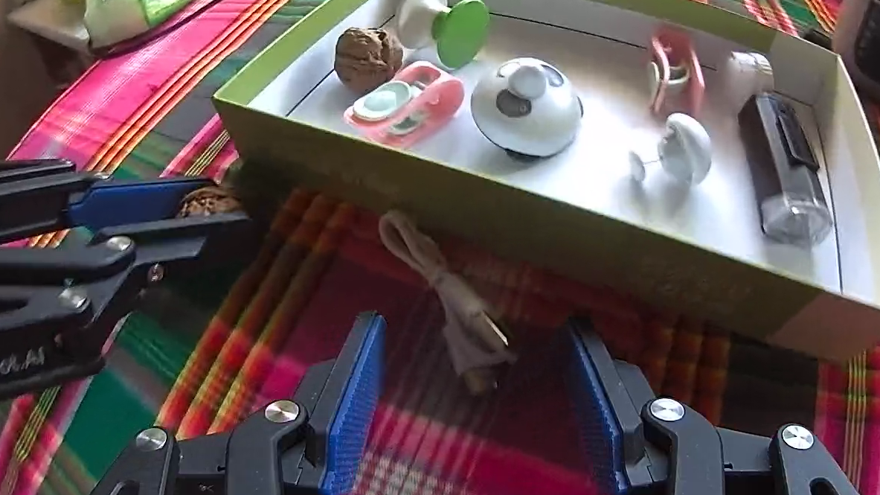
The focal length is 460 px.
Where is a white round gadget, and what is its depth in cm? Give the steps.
Pixel: (528, 109)
Endpoints: (497, 67), (557, 152)
Size in pixels = √((557 - 497)² + (152 - 67)²) = 104 px
True size ≈ 3.8 cm
Depth = focal length × true size / size in pixels = 460 × 3.8 / 104 = 16.8 cm
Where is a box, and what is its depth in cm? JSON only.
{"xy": [573, 214], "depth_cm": 11.1}
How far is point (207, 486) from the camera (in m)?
0.061
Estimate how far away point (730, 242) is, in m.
0.141
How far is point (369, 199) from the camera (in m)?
0.148
